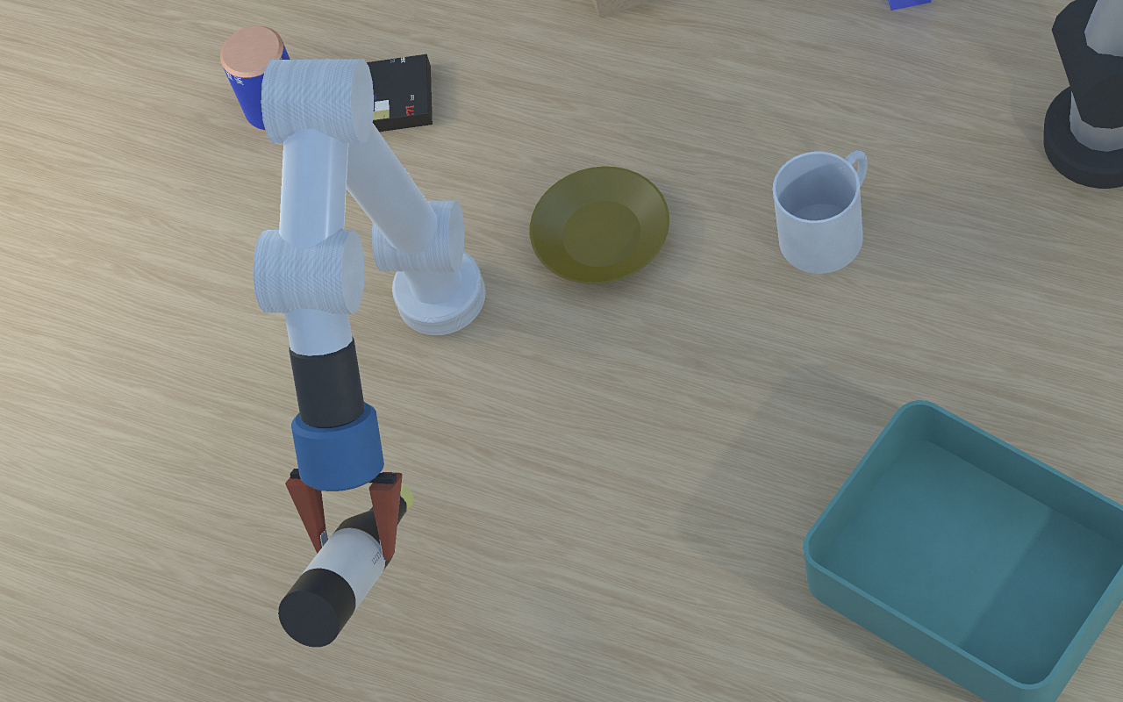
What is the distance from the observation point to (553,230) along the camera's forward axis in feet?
8.045

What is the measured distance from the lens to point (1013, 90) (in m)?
2.465

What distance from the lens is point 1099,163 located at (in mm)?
2358

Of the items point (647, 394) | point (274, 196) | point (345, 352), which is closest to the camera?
point (345, 352)

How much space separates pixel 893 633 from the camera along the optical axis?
6.979 feet

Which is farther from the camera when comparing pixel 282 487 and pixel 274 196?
pixel 274 196

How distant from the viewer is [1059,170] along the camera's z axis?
239.4 cm

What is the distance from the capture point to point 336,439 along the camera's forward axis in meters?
2.020

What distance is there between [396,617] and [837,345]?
1.776ft

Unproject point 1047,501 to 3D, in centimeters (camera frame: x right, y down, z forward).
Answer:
(48.1, 14.9, 219.3)

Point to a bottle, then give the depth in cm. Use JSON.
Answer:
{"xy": [337, 579], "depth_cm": 202.9}

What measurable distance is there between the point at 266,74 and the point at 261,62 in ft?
1.870

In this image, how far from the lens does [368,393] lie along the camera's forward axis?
2.392m

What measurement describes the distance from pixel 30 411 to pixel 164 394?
15.3 centimetres

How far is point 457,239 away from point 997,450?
0.599 metres

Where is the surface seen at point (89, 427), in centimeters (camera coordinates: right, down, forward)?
(-51.5, 8.4, 242.3)

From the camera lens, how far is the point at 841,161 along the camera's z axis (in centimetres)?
233.5

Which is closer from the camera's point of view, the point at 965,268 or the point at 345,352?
the point at 345,352

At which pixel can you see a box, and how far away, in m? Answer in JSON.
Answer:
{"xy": [402, 92], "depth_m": 2.564}
